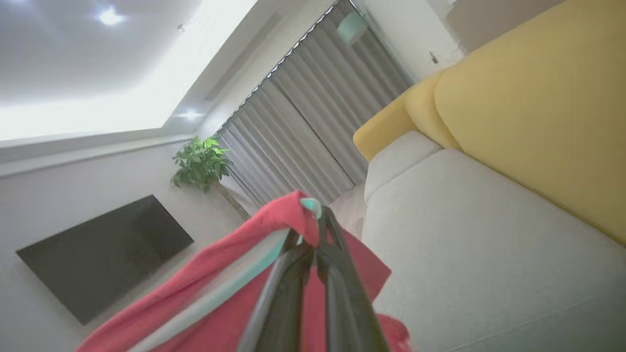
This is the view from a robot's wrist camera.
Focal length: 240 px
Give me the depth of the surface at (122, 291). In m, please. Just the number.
1.98
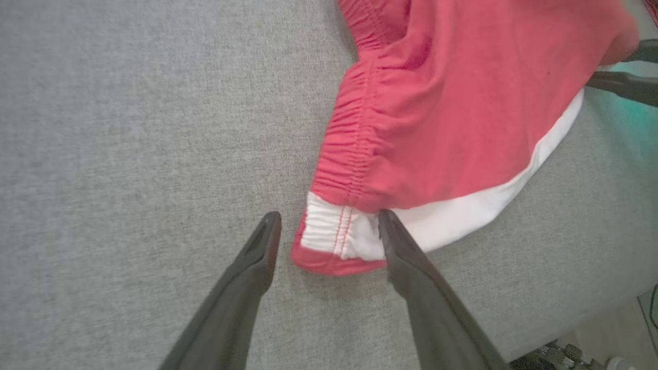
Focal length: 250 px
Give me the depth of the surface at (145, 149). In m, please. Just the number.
0.11
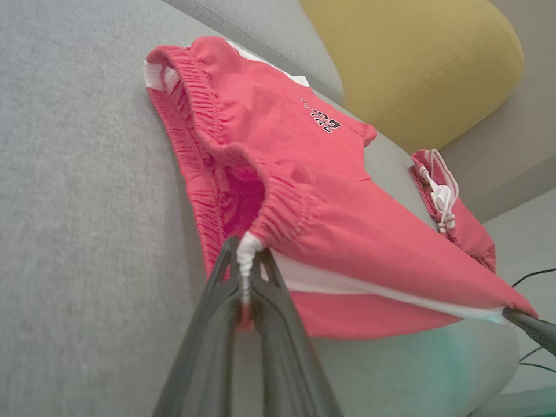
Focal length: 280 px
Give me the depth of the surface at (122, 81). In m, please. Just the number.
0.18
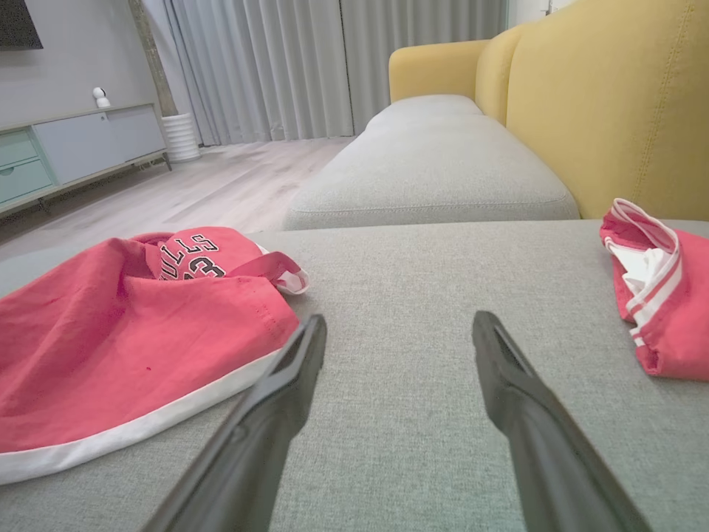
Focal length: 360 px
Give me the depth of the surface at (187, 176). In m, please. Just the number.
2.85
